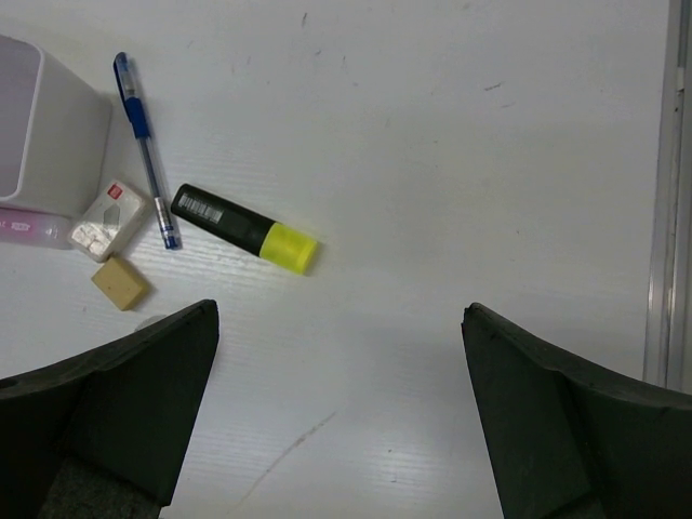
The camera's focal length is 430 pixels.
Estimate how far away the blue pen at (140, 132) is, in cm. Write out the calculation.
True size ≈ 14.8 cm
Edge pixels: (117, 54), (175, 248)
Apparent size = √((175 - 117)² + (248 - 54)²) = 202 px
Depth = focal length × true size / apparent size = 430 × 14.8 / 202 = 31.5 cm
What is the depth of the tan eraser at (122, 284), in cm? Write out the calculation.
True size ≈ 3.5 cm
Edge pixels: (103, 265), (139, 301)
Apparent size = √((139 - 103)² + (301 - 265)²) = 51 px
Depth = focal length × true size / apparent size = 430 × 3.5 / 51 = 29.5 cm
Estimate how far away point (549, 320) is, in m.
0.30
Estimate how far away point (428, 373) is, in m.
0.30
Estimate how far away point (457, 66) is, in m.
0.31
